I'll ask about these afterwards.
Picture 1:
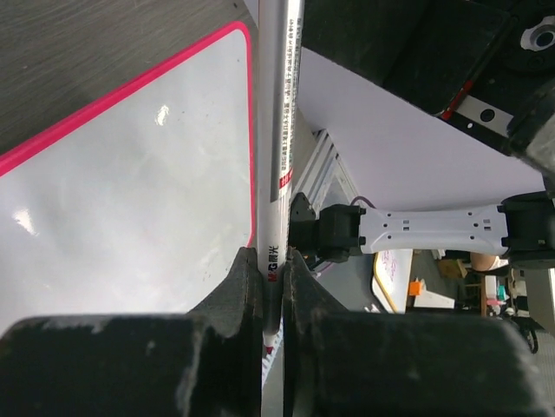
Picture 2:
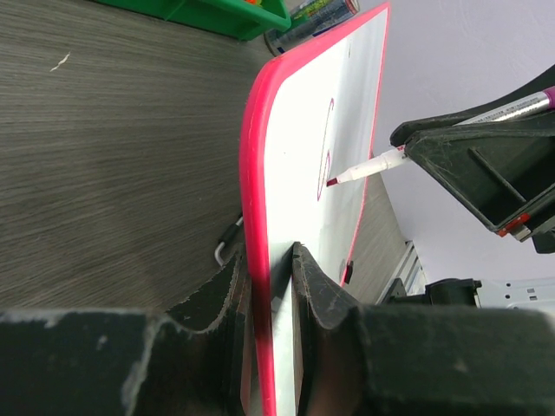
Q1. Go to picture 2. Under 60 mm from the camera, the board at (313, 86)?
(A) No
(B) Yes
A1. (A) No

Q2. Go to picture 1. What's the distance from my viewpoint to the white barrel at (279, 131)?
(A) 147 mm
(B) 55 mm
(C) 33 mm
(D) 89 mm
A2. (D) 89 mm

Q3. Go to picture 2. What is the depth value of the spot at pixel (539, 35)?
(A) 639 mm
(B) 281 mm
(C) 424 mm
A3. (A) 639 mm

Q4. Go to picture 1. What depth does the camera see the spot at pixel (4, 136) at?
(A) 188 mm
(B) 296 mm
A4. (B) 296 mm

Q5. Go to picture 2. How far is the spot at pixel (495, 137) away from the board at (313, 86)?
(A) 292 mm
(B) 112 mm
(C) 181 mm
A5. (B) 112 mm

